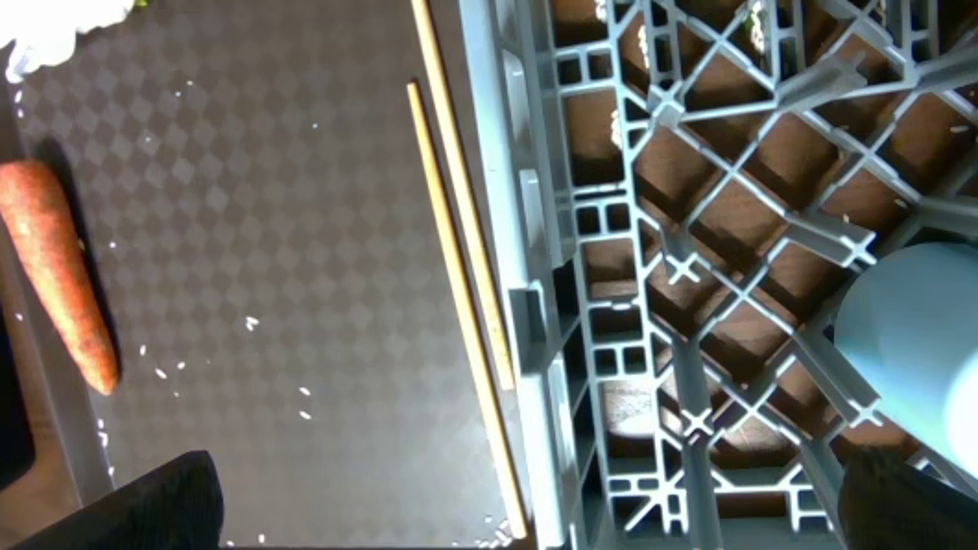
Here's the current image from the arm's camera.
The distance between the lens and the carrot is 31.5 centimeters.
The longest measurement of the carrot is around 13.2 centimeters.
